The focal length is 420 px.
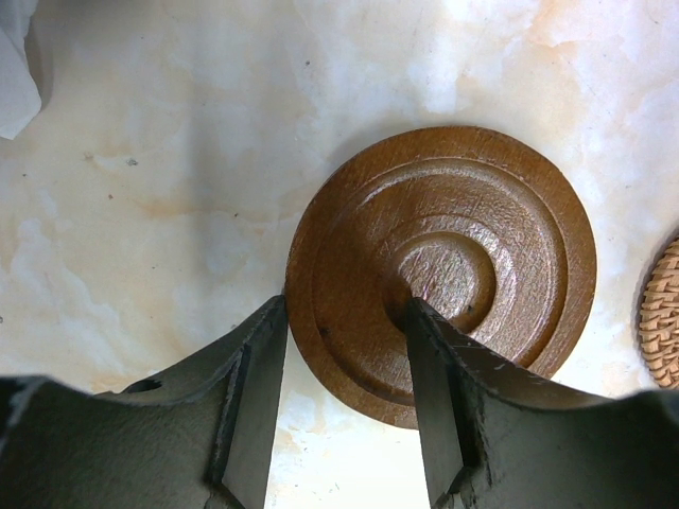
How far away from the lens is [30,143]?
137 millimetres

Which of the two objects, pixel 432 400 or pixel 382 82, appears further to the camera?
pixel 382 82

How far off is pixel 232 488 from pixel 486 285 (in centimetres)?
10.4

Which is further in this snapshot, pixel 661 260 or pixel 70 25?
pixel 661 260

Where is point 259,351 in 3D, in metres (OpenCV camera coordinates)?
(-0.021, 0.024, 0.103)

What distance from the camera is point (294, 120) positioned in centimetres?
13.9

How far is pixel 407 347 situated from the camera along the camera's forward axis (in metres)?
0.142

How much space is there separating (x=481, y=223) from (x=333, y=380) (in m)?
0.077

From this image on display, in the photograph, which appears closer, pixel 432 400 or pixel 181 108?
pixel 432 400

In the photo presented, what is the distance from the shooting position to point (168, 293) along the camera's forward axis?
0.492ft

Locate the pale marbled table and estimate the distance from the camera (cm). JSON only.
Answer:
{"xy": [159, 212], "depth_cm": 14.4}

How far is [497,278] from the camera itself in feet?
0.477

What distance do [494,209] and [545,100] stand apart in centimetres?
4.2

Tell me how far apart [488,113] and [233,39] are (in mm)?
88

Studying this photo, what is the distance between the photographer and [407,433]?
0.548 ft

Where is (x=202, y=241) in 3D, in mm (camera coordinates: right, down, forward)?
(-51, -5, 146)

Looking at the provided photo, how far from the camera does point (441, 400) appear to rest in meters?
0.090

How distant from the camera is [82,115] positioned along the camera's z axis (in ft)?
0.445
